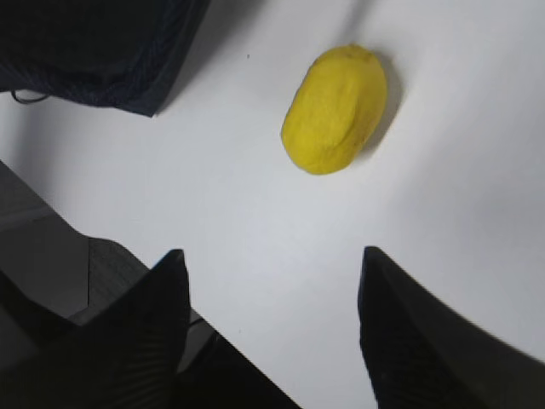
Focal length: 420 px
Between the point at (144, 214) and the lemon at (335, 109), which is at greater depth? point at (144, 214)
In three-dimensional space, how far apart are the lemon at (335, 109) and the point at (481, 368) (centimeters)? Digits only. 15.3
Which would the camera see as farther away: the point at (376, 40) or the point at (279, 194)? point at (279, 194)
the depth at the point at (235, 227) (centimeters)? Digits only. 29.6
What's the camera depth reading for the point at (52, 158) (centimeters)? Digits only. 37.8
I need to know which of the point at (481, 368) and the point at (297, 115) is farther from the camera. point at (297, 115)
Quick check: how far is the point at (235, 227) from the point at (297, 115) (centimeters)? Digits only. 11.4
